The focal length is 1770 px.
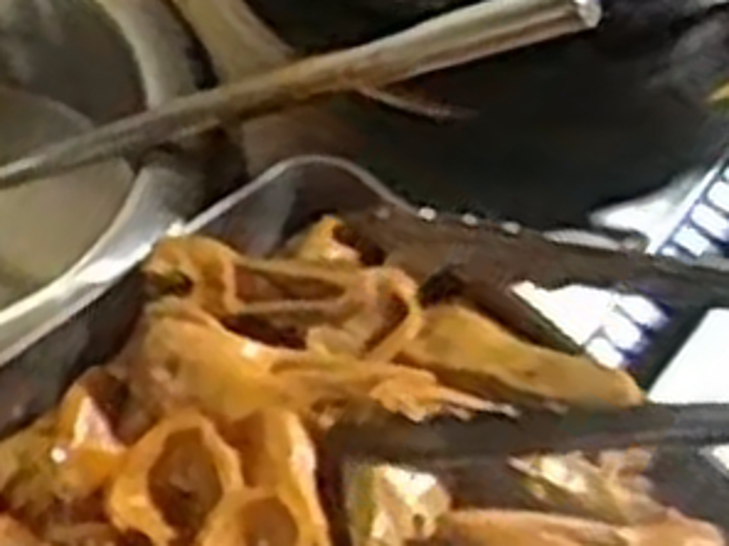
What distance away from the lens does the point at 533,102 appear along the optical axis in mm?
879

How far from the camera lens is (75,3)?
907mm

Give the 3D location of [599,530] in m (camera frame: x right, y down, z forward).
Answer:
(0.088, 0.097, 0.685)

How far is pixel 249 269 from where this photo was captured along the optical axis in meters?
0.76

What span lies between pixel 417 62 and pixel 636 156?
0.558 ft

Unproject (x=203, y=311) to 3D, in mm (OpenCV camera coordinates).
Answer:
(-68, 16, 745)

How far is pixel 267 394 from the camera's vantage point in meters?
0.73

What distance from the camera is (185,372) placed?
73.0 cm

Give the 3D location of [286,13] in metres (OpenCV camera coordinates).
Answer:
(-0.040, -0.133, 0.898)

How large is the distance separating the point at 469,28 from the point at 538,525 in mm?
207

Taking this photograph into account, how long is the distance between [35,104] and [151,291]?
0.783ft

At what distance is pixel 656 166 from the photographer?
88.1cm

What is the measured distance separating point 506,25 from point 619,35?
14.3cm

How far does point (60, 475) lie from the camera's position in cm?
72.2

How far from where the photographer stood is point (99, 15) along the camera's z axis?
0.91 metres

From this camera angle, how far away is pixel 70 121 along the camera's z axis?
38.13 inches

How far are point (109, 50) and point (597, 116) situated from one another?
0.25 metres
